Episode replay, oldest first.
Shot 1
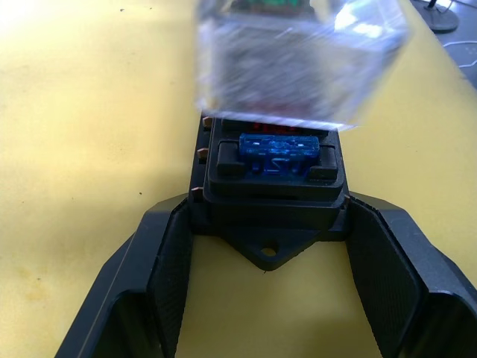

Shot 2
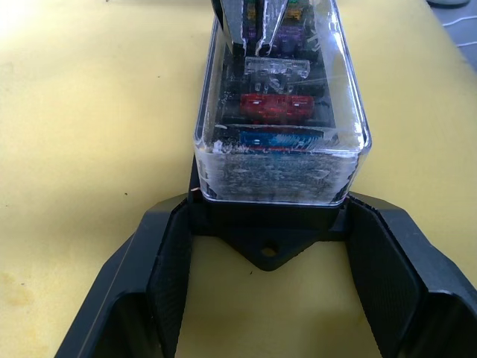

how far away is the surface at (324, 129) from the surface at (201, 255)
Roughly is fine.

2 in

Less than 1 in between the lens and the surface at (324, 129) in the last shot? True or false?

false

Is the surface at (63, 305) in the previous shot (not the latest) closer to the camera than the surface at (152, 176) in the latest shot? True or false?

true

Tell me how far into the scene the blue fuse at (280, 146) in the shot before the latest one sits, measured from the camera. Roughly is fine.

3 in

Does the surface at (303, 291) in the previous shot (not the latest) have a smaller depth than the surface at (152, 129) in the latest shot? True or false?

true

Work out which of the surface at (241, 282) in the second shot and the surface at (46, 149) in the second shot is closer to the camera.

the surface at (241, 282) in the second shot

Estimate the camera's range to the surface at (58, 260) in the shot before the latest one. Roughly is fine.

4 in

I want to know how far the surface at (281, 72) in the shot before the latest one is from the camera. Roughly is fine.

3 in

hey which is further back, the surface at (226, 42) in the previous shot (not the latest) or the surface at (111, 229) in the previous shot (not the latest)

the surface at (111, 229) in the previous shot (not the latest)

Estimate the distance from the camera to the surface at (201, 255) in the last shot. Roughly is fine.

4 in

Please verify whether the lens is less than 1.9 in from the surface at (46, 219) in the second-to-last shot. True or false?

false

